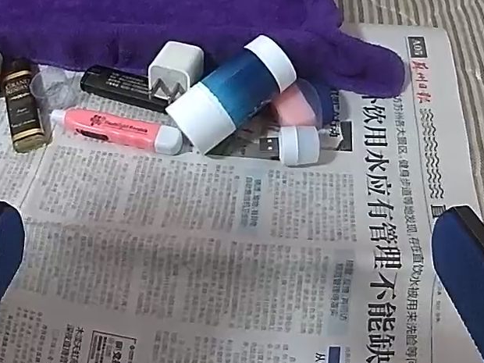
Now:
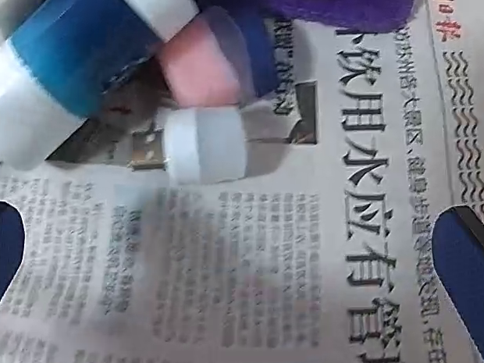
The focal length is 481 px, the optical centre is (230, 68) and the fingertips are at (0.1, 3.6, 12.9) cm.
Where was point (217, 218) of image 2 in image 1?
[301, 184]
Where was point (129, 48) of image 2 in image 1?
[265, 95]
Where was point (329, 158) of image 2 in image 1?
[357, 158]
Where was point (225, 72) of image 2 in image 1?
[308, 111]
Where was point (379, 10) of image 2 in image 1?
[385, 86]
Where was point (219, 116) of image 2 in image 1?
[308, 131]
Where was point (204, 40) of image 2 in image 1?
[296, 94]
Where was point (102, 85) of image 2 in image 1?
[247, 114]
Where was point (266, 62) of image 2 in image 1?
[327, 109]
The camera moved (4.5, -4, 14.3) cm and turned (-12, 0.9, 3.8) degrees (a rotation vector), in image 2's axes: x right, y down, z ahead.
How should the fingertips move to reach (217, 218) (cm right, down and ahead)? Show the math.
Same point in image 1: (301, 184)
Lens distortion: small
Without the rotation = (301, 184) rotated by (12, -0.9, -3.8) degrees = (296, 76)
Shift in y = 76 − 218 = -142 px
Pixels from centre = 76 − 68 = 8 px
Depth = (focal length × move down − pixels from centre × move ahead) ÷ shift = (481 × (-4) − 8 × 14.3) ÷ (-142) = (-1924 − 114.4) ÷ (-142) = -2038.4 ÷ (-142) = 14.4 cm
Right of the camera = (x − centre x) × depth ÷ focal length = (217 − 230) × 14.4 ÷ 481 = -0.4 cm
Down from the camera = (y − centre y) × depth ÷ focal length = (218 − 68) × 14.4 ÷ 481 = 4.5 cm
Offset = (right, down, depth) − fingertips = (-0.4, 4.5, 14.4) − (0.1, 3.6, 12.9) = (-0.5, 0.9, 1.5) cm
Between the fingers? maybe
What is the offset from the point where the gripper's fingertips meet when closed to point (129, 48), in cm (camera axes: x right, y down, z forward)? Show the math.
Same point in image 1: (265, 95)
Lens distortion: small
Without the rotation = (265, 95) rotated by (12, -0.9, -3.8) degrees = (256, -8)
Shift in x = 256 − 129 = 127 px
Pixels from centre = 256 − 230 = 26 px
Depth = (focal length × move right − pixels from centre × move ahead) ÷ shift = (481 × 4.5 − 26 × 14.3) ÷ 127 = (2164.5 − 371.8) ÷ 127 = 1792.7 ÷ 127 = 14.1 cm
Right of the camera = (x − centre x) × depth ÷ focal length = (129 − 230) × 14.1 ÷ 481 = -3.0 cm
Down from the camera = (y − centre y) × depth ÷ focal length = (48 − 68) × 14.1 ÷ 481 = -0.6 cm
Offset = (right, down, depth) − fingertips = (-3.0, -0.6, 14.1) − (0.1, 3.6, 12.9) = (-3.1, -4.2, 1.2) cm
Between the fingers? no
